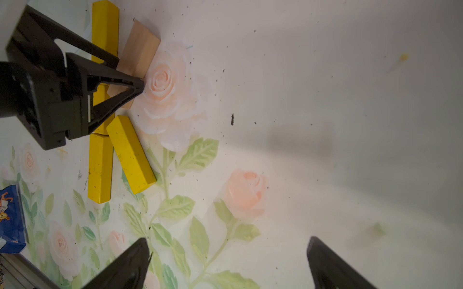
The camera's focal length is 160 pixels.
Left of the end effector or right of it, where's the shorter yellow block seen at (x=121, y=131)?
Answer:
left
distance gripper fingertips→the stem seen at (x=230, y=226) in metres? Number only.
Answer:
0.081
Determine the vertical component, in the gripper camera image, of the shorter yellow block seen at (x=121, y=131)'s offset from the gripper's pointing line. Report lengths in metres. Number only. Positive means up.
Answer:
0.017
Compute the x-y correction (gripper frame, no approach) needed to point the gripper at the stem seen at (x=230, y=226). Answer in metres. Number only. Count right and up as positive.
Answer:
0.002, -0.056
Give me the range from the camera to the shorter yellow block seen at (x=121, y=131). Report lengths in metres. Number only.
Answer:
0.204
